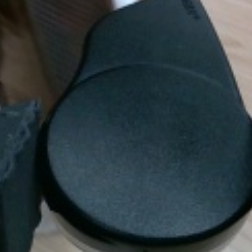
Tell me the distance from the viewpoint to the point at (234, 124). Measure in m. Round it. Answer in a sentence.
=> The camera is separated from the point at (234, 124) by 0.09 meters.
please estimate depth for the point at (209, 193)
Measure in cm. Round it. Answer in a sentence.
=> From the viewpoint of this photo, the point at (209, 193) is 8 centimeters away.
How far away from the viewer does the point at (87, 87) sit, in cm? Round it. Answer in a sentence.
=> Seen from the camera, the point at (87, 87) lies at a depth of 10 centimeters.
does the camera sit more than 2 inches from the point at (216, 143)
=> yep
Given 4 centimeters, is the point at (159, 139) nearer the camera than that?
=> nope
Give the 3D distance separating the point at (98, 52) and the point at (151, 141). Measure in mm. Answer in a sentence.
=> The real-world distance between the point at (98, 52) and the point at (151, 141) is approximately 31 millimeters.
